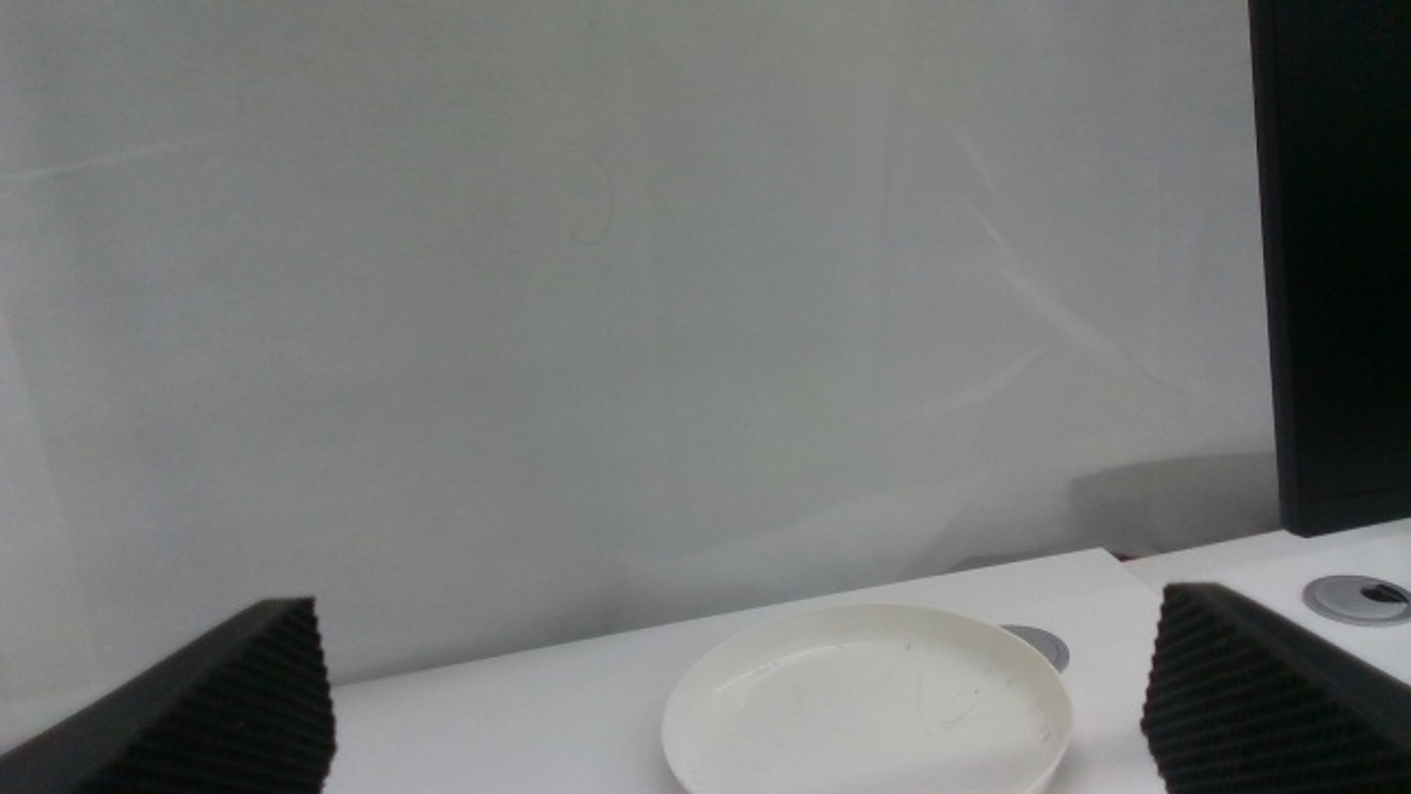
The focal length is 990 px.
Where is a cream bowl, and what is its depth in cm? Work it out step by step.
Pixel: (869, 711)
Endpoints: (669, 699), (1070, 699)
Apparent size = 1070 − 669 = 401 px
Actual size ≈ 19.0 cm
Distance from the camera = focal length × actual size / apparent size = 990 × 19.0 / 401 = 46.9 cm
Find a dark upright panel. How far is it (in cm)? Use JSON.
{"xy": [1334, 263], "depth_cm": 41.4}
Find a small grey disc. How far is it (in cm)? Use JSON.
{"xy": [1356, 594], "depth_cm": 55.9}
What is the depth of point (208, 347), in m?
0.547
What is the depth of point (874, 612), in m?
0.554
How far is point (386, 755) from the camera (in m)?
0.512
